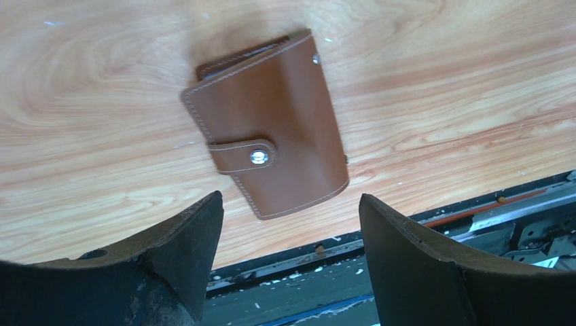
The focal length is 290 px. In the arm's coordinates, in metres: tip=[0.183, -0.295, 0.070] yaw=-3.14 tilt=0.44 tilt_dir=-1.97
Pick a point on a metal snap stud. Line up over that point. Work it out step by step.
Metal snap stud: pixel (259, 155)
Spot straight below the gripper: (278, 161)
Gap right in the picture ≈ -0.012 m
Gap up in the picture ≈ 0.007 m
Picture right, in the arm's axes = (cos(yaw), sin(yaw)) = (cos(-3.14), sin(-3.14)) = (-1.000, -0.002)
Picture up, in the arm's axes = (-sin(yaw), cos(yaw)) = (0.002, -1.000)
Move = gap right * picture right + gap up * picture up = -0.012 * (-1.000, -0.002) + 0.007 * (0.002, -1.000) = (0.012, -0.007) m
Goal = tip + move = (0.183, -0.295) + (0.012, -0.007) = (0.195, -0.302) m
Distance to move = sqrt(0.012^2 + (-0.007)^2) = 0.014 m
Lined up before moving (within 0.02 m)? 0.014 < 0.02, so yes
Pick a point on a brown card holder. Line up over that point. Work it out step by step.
Brown card holder: pixel (259, 103)
Spot straight below the gripper: (278, 161)
Gap right in the picture ≈ -0.011 m
Gap up in the picture ≈ 0.038 m
Picture right, in the arm's axes = (cos(yaw), sin(yaw)) = (cos(-3.14), sin(-3.14)) = (-1.000, -0.002)
Picture up, in the arm's axes = (-sin(yaw), cos(yaw)) = (0.002, -1.000)
Move = gap right * picture right + gap up * picture up = -0.011 * (-1.000, -0.002) + 0.038 * (0.002, -1.000) = (0.011, -0.038) m
Goal = tip + move = (0.183, -0.295) + (0.011, -0.038) = (0.194, -0.333) m
Distance to move = sqrt(0.011^2 + (-0.038)^2) = 0.040 m
Lined up before moving (within 0.02 m)? 0.040 >= 0.02, so no
